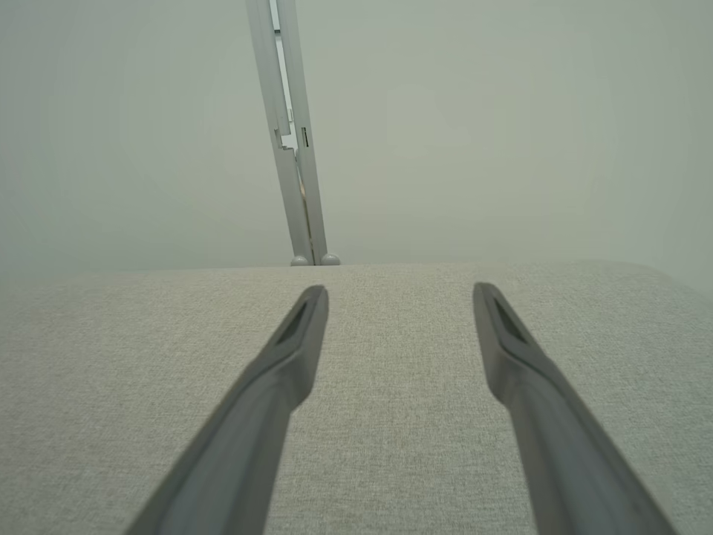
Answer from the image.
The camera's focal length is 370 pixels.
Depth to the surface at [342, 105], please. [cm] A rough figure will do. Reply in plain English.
The distance from the camera to the surface at [342, 105] is 66 cm.

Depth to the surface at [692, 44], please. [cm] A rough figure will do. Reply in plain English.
The distance from the camera to the surface at [692, 44] is 55 cm.

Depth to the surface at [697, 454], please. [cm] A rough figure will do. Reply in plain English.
The distance from the camera to the surface at [697, 454] is 21 cm.

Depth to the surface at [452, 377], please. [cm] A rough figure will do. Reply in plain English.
The distance from the camera to the surface at [452, 377] is 28 cm.

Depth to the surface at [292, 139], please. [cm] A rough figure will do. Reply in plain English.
The distance from the camera to the surface at [292, 139] is 70 cm.

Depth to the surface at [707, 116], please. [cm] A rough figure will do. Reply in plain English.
The distance from the camera to the surface at [707, 116] is 59 cm.

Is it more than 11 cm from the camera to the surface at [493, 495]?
yes

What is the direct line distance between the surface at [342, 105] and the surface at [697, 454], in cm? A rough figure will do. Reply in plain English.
The real-world distance between the surface at [342, 105] and the surface at [697, 454] is approximately 66 cm.

